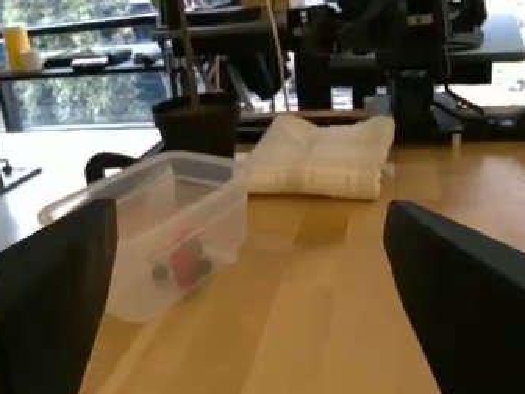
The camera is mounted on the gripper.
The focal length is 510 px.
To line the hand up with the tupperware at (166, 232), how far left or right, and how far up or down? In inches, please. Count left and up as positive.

[1.7, -5.6]

